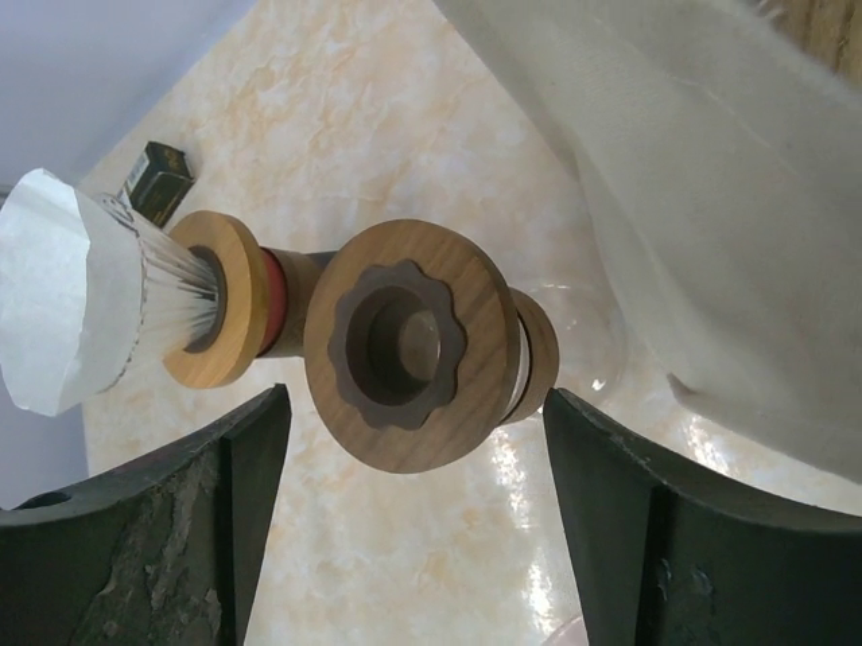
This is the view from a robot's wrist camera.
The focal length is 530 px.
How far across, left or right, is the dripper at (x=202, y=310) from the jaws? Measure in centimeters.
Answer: 11.3 to the left
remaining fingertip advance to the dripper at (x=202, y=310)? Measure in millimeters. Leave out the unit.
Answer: 100
